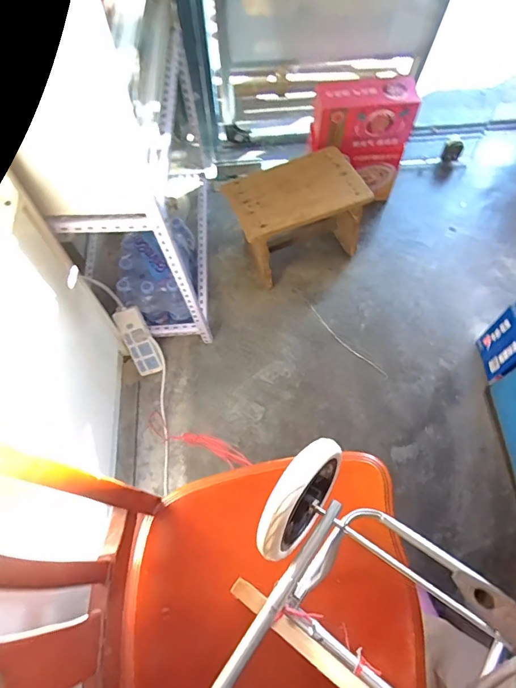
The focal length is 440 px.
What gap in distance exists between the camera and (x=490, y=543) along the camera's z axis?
1039mm

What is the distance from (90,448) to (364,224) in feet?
3.39

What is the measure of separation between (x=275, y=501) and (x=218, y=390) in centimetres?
76.0

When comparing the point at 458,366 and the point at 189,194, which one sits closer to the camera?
the point at 458,366

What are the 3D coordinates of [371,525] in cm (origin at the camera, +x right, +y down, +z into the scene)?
(16.7, 26.7, 65.1)

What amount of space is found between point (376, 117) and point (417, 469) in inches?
37.47

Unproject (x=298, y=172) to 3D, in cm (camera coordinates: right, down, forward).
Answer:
(10.7, -45.6, 117.6)

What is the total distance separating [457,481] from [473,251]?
2.332 ft

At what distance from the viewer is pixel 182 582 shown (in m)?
0.69

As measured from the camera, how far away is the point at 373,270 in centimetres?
136.4

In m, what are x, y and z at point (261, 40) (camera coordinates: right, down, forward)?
(0.010, -0.932, 1.362)

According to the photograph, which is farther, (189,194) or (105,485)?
(189,194)

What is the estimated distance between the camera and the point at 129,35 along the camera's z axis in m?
0.74

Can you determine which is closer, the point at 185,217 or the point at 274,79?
the point at 185,217

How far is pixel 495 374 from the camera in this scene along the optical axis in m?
1.16

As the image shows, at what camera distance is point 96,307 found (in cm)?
104.2

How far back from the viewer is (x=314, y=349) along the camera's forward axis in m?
1.25

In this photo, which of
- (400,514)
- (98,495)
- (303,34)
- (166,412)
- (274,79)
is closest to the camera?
(98,495)

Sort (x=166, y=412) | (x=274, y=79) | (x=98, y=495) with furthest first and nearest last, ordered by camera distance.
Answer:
(x=274, y=79) → (x=166, y=412) → (x=98, y=495)

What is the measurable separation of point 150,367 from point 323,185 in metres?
0.67

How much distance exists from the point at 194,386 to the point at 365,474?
0.65 metres

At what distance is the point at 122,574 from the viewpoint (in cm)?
60.6

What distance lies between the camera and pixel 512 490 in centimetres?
108.3
